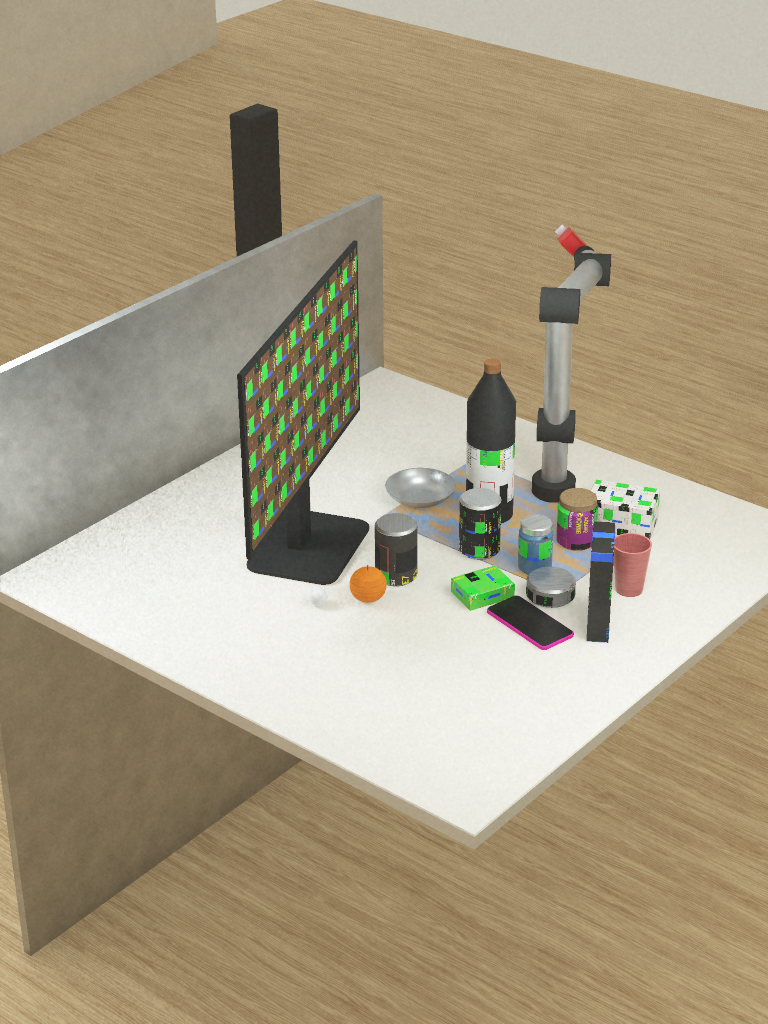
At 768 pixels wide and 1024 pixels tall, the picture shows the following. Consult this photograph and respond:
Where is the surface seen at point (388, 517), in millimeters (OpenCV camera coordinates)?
(8, 10, 3513)

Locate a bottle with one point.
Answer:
[492,437]

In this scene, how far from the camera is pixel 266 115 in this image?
627.8 centimetres

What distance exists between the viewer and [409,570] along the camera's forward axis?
351.4 centimetres

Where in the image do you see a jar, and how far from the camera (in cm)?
(535, 543), 350.7 cm

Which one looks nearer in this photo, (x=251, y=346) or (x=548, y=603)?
(x=548, y=603)

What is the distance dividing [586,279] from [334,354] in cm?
49.5

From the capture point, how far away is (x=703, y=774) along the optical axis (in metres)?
4.461

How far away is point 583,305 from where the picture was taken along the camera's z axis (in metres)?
6.551

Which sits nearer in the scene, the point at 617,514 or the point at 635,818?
the point at 617,514

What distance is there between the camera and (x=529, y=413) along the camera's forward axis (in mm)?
5917

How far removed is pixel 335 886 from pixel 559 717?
112.3 cm

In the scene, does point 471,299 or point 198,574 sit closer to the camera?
point 198,574

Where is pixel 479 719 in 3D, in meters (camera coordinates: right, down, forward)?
(0.151, 0.328, 3.193)

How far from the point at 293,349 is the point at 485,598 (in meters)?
0.539

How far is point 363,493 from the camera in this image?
12.475ft

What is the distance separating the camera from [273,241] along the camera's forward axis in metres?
3.873

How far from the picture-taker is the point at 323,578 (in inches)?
139.03

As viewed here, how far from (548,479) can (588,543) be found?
197 mm
